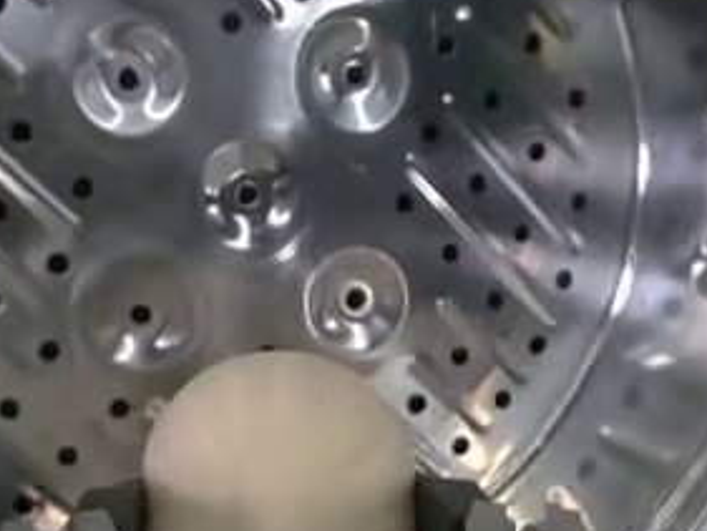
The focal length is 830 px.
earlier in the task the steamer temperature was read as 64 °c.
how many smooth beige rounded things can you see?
there's just one smooth beige rounded thing.
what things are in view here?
there's a shiny perforated metal surface, a smooth beige rounded object and some dark gripper-like parts.
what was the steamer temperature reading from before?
the steamer temperature was read as 64 °c.
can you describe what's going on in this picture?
it's a close view of a shiny metal surface full of small dark holes, with round dimples and long raised ridges pressed into it. a smooth beige rounded shape sits at the bottom edge, with dark gripper-like parts on either side of it.
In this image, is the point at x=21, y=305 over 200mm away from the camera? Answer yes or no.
yes
